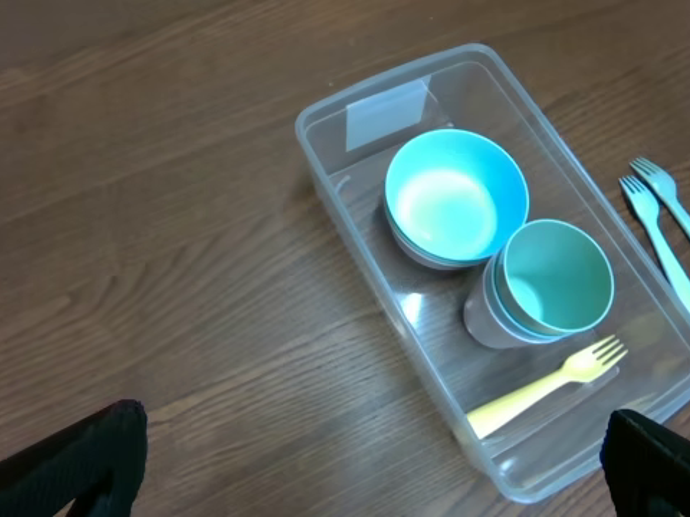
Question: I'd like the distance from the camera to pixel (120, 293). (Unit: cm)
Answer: 41.2

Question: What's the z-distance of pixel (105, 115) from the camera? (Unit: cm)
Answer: 47.2

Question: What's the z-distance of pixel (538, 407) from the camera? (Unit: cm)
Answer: 38.5

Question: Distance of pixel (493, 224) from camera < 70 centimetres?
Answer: yes

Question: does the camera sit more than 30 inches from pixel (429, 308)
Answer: no

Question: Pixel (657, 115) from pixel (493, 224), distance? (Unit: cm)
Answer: 25.8

